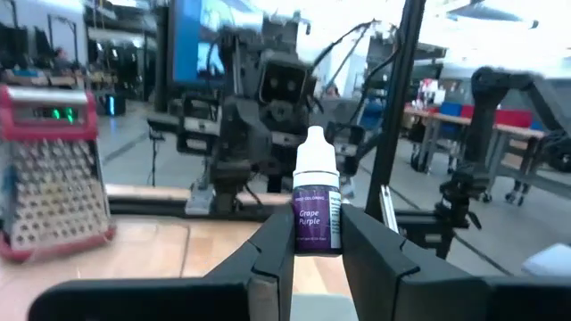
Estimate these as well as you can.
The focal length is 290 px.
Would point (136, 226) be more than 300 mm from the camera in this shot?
Yes
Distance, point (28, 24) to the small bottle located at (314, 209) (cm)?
Around 577.9 cm
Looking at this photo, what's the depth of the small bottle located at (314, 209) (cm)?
Around 9.7 cm
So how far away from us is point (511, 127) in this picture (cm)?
Around 330.9 cm
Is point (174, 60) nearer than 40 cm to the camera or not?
No
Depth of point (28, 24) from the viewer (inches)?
Around 160.2 in
